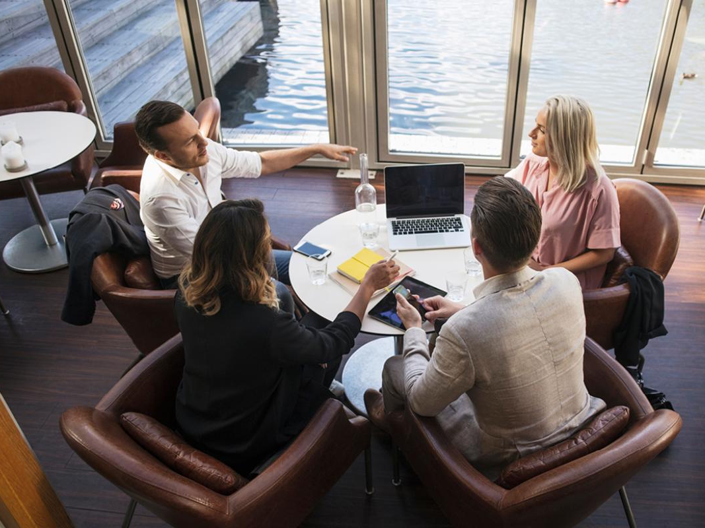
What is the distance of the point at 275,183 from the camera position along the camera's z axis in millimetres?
4528

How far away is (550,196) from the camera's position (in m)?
2.45

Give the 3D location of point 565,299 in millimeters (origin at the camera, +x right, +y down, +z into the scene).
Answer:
(572, 95, 1595)

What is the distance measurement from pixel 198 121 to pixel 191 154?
1083mm

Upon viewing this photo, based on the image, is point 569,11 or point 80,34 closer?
point 569,11

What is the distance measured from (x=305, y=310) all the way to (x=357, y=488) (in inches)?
29.7

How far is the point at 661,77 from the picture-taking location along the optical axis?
387 centimetres

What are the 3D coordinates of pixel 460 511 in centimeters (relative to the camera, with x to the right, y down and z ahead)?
(31, 71, 172)

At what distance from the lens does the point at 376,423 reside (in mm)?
2208

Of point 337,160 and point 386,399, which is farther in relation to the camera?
point 337,160

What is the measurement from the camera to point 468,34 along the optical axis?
4.08 metres

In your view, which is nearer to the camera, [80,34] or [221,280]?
[221,280]

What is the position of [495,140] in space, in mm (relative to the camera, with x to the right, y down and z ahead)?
(1072, -925, 4476)

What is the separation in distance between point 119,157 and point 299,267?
191 centimetres

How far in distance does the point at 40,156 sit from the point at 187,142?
133 centimetres

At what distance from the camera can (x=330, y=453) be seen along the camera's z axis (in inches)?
73.2

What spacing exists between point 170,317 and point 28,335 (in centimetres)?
137

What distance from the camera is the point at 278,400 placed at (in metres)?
1.87

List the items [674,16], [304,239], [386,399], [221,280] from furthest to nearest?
[674,16] > [304,239] > [386,399] > [221,280]

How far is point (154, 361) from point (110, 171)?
6.34 feet

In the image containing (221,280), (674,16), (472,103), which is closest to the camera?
(221,280)

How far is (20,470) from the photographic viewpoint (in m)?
1.73

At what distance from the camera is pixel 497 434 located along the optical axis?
173cm
